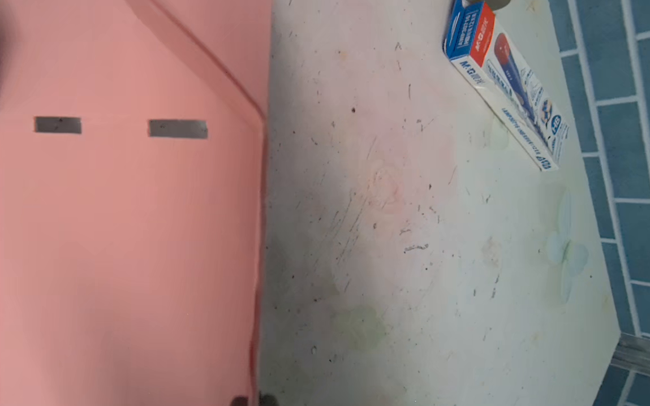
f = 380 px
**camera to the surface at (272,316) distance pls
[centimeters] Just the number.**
22.0

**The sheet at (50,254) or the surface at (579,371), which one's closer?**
sheet at (50,254)

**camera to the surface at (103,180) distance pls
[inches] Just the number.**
4.3

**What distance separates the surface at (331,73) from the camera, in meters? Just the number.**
0.245

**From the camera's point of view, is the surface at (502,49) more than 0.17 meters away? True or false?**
True.

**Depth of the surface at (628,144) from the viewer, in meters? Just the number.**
0.522

